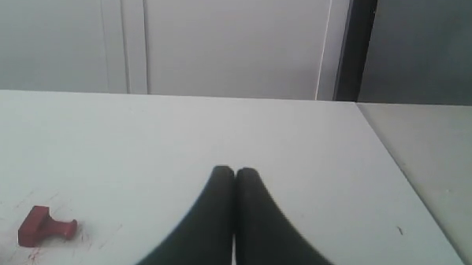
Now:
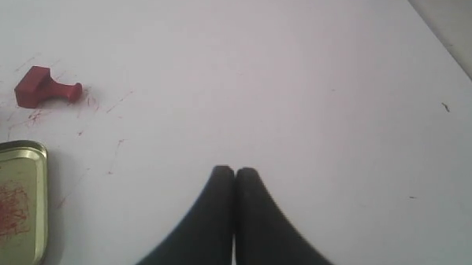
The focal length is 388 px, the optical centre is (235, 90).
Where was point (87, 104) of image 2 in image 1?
[82, 241]
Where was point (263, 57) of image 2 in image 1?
hidden
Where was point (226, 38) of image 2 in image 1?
[208, 164]
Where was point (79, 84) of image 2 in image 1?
[75, 221]
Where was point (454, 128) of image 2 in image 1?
[408, 252]
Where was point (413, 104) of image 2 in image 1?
[372, 229]
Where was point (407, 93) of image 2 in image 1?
[367, 217]
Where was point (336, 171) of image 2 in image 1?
out of view
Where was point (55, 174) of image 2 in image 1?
out of view
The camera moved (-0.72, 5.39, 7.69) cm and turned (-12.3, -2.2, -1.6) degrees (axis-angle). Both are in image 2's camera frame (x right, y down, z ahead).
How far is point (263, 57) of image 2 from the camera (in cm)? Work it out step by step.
Match in image 1: hidden, so can't triangulate
Depth ≈ 49.0 cm
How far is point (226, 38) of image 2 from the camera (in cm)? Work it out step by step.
Match in image 1: (208, 164)
Lens distortion: small
Corrected for the turn = (208, 164) rotated by (12.3, 2.2, 1.6) degrees = (222, 79)
Disparity in y = 79 − 38 = 41 px
Pixels from centre = 79 − 90 = -11 px
Depth = (focal length × move down − pixels from centre × move ahead) ÷ disparity = (388 × 5.39 − (-11) × 7.69) ÷ 41 = (2091.32 − (-84.59)) ÷ 41 = 2175.91 ÷ 41 = 53.1 cm
